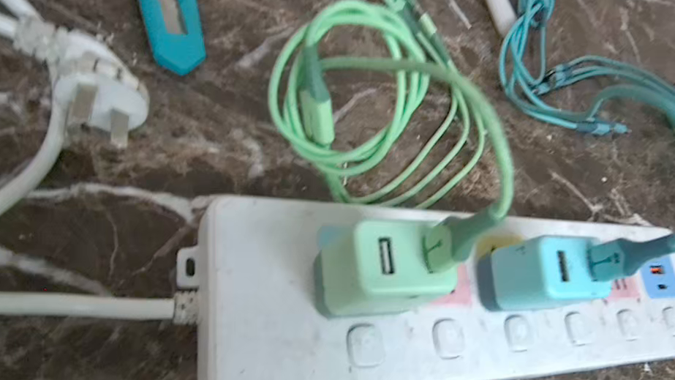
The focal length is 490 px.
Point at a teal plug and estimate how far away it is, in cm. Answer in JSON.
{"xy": [541, 274], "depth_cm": 20.2}
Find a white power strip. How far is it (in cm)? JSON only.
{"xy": [278, 356], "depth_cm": 18.3}
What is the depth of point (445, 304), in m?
0.227
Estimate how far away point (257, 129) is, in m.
0.246
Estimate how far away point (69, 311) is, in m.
0.170
